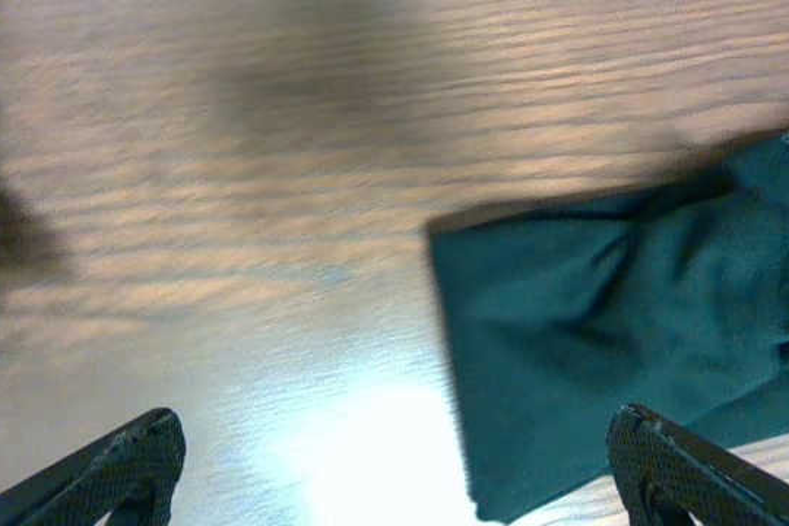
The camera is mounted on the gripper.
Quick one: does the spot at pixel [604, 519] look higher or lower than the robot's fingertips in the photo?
Lower.
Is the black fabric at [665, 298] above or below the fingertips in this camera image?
Above.
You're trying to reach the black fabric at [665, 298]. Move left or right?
Right.
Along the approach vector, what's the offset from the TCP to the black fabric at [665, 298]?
16cm.
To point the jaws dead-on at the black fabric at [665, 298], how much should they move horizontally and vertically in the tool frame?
15cm to the right; 6cm down.
